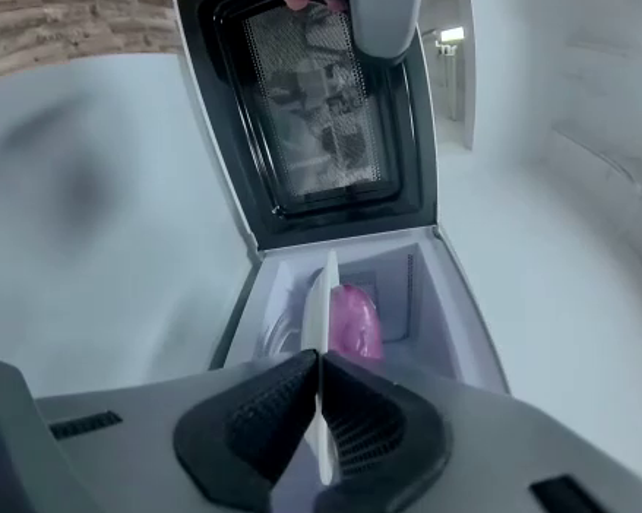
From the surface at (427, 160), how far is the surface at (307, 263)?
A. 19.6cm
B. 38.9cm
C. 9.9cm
A.

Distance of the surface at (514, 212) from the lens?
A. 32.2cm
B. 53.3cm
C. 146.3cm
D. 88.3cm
C.

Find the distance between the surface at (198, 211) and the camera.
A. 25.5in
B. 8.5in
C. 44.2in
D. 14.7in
B.

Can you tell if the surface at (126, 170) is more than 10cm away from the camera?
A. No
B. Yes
B.

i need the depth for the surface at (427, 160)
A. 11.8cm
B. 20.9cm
B.

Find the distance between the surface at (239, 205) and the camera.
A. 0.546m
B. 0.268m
B.

